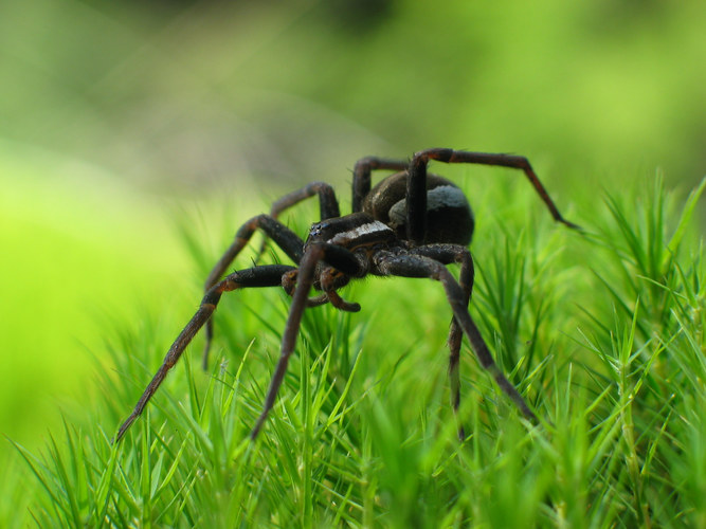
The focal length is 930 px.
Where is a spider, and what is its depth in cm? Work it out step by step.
Position in the image: (363, 250)
Endpoints: (115, 437), (547, 193)
Size in pixels = sqrt((547 - 115)^2 + (437 - 193)^2) = 496 px
True size: about 4.6 cm
Distance = focal length * true size / size in pixels = 930 * 4.6 / 496 = 8.6 cm
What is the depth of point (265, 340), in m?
0.074
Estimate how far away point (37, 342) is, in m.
0.091
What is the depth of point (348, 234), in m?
0.086
